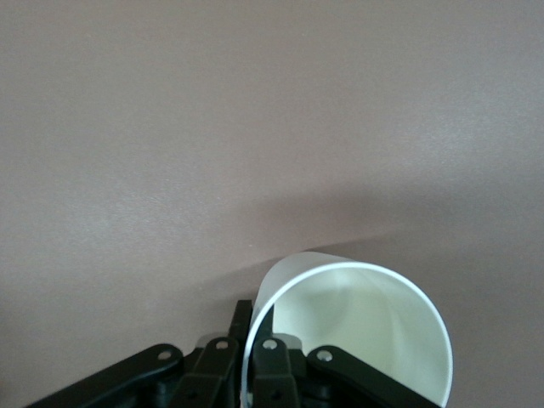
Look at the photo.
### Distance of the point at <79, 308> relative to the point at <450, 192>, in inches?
9.7

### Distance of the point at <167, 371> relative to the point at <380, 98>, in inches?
7.5

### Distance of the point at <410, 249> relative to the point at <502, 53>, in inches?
5.5

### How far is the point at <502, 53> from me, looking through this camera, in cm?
21.1

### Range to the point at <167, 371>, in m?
0.106

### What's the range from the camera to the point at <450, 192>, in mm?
209

